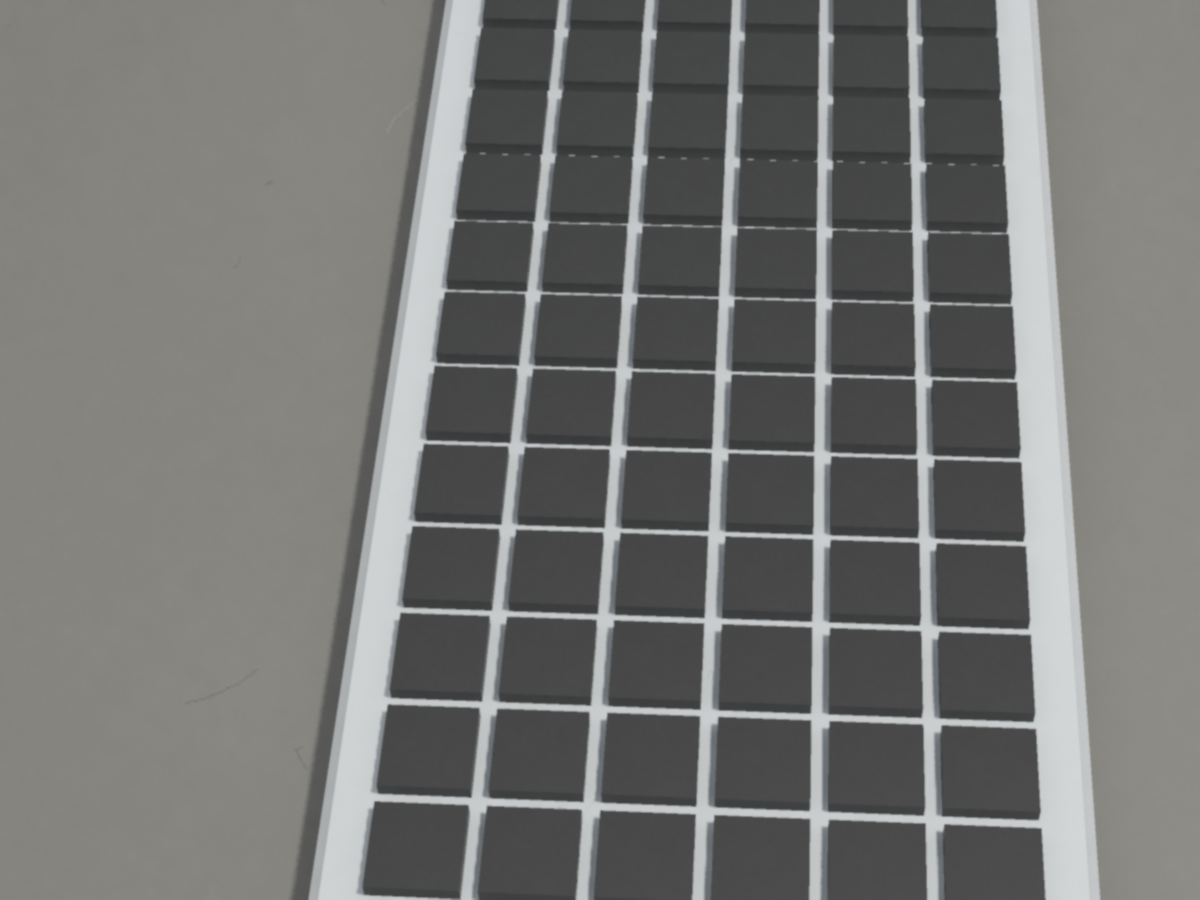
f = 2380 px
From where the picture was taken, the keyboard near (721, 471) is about 44.4 cm away.
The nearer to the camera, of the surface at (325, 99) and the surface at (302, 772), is the surface at (302, 772).
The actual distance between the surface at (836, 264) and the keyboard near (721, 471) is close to 5.4 cm.
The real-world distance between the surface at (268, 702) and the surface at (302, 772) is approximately 1.6 cm.
